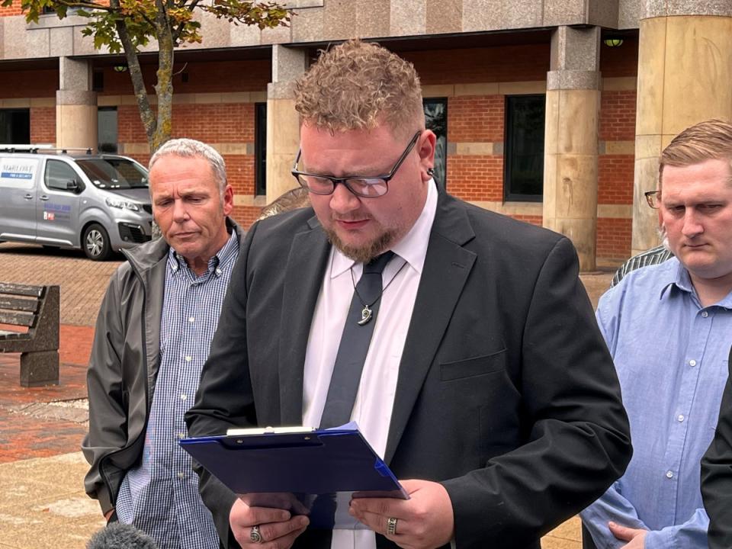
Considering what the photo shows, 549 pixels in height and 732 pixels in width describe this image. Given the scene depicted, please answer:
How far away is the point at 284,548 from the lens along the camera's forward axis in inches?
97.9

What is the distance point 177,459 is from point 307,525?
148 cm

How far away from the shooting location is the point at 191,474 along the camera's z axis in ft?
12.8

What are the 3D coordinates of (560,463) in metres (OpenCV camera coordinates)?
(0.39, 0.39, 2.42)

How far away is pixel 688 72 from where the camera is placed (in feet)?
46.6

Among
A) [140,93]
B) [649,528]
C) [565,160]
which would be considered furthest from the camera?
[565,160]

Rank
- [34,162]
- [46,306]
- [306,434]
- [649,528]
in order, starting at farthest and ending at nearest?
1. [34,162]
2. [46,306]
3. [649,528]
4. [306,434]

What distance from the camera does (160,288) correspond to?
4.05 metres

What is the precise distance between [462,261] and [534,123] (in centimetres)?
1957

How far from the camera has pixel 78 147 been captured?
25391 millimetres

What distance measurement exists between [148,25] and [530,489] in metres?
12.7

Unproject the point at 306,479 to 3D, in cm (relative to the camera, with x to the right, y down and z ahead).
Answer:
(-11, 39, 225)

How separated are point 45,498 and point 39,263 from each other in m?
14.9

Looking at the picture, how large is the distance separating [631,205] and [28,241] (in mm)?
11066

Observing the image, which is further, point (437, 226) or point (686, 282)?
point (686, 282)

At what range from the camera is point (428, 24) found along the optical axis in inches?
778

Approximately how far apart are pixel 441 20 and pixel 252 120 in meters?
7.16

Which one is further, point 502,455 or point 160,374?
point 160,374

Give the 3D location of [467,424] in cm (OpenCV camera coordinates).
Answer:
(21, 31, 246)

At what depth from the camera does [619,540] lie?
3287 millimetres

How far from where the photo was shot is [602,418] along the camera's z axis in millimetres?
2484

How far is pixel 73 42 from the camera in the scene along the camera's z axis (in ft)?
82.7
